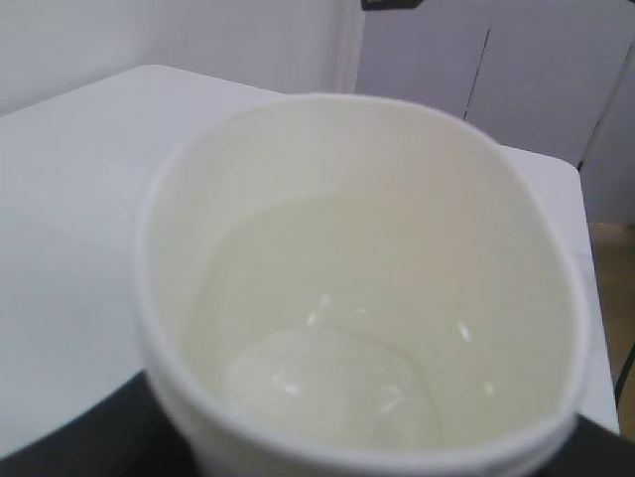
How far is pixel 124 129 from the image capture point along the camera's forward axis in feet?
1.669

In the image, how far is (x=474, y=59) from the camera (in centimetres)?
168.6

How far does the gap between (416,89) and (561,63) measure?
47.6 cm

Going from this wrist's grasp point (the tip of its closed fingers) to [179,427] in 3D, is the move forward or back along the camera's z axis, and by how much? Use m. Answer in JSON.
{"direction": "back", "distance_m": 0.042}

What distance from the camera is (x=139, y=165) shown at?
45.1cm

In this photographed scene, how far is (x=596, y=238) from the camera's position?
1916 millimetres

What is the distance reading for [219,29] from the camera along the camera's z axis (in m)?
0.838

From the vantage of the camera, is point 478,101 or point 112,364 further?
point 478,101

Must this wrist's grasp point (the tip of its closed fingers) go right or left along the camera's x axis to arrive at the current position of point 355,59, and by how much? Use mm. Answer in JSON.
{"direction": "right", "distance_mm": 124}

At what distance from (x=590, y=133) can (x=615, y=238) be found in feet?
1.529

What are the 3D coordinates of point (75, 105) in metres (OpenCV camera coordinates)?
(-0.268, -0.129, 0.546)

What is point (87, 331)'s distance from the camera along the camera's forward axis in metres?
0.284

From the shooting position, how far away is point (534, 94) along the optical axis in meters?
1.712

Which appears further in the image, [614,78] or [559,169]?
[614,78]

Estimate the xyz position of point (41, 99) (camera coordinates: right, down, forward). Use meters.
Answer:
(-0.310, -0.137, 0.553)

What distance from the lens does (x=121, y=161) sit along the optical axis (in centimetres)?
45.3

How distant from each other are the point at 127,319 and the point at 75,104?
1.157 feet

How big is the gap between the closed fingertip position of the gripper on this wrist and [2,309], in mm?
255

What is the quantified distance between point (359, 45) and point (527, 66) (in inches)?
22.56

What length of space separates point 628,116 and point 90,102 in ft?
5.781

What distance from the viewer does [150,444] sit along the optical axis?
0.068m

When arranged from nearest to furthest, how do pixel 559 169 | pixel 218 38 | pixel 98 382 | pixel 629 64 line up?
pixel 98 382 < pixel 559 169 < pixel 218 38 < pixel 629 64

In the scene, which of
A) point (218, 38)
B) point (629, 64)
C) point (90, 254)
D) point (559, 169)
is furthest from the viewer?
point (629, 64)

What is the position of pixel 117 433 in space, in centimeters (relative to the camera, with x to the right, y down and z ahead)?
(-2.9, 3.0, 7.1)

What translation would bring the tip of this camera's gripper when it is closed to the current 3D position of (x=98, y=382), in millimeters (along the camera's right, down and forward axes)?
(-116, 51, 136)

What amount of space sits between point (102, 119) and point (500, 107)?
1550 millimetres

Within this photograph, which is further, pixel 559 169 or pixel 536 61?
pixel 536 61
